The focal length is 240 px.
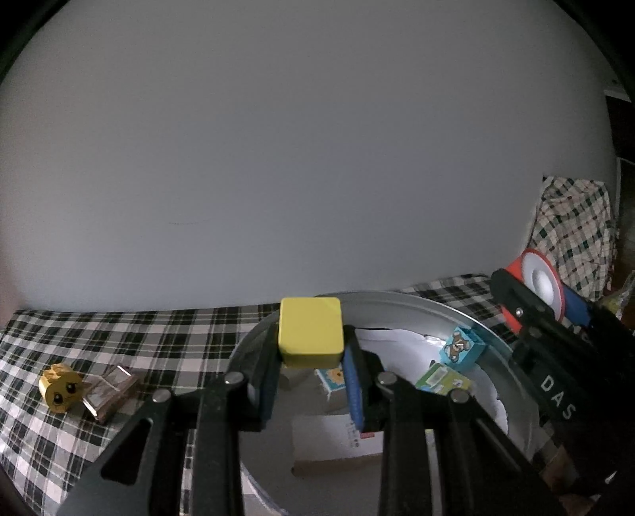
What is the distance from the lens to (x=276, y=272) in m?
0.361

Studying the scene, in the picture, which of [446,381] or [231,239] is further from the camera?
[231,239]

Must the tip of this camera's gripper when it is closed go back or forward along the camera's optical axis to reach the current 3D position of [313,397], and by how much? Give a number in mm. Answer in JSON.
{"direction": "forward", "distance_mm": 81}

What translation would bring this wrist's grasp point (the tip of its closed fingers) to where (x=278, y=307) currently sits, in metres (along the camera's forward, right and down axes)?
(0.240, -0.048, 0.023)

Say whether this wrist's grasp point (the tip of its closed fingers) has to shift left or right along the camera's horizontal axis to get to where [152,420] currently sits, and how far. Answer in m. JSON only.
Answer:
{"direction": "left", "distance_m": 0.045}

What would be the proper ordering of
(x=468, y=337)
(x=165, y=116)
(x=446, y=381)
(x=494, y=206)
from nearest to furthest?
(x=446, y=381) < (x=468, y=337) < (x=165, y=116) < (x=494, y=206)

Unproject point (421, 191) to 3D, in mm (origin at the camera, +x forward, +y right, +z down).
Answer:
(357, 184, -131)

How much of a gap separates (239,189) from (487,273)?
1.920 feet

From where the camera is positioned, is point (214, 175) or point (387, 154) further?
point (387, 154)

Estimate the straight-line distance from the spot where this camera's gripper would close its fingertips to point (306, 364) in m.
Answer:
0.027

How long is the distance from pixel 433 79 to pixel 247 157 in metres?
0.332

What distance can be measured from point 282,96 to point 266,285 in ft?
0.902

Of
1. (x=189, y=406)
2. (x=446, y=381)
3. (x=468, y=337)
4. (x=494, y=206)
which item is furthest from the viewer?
(x=494, y=206)

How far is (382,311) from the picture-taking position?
11.53 inches

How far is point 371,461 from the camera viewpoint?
0.445ft

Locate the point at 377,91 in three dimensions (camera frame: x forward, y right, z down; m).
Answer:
(0.272, 0.097, -0.259)

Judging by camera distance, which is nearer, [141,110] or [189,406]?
[189,406]

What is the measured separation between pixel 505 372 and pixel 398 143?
1.099ft

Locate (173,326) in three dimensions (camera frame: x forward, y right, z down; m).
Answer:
(0.307, -0.198, 0.081)

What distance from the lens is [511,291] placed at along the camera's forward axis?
102 millimetres

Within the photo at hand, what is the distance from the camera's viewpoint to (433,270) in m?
0.437

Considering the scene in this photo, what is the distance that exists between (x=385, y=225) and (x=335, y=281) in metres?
0.121

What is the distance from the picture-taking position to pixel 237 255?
336mm

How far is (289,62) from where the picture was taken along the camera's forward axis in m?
0.233

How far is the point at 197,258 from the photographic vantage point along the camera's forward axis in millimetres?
324

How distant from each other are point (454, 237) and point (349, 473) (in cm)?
43.7

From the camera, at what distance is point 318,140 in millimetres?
292
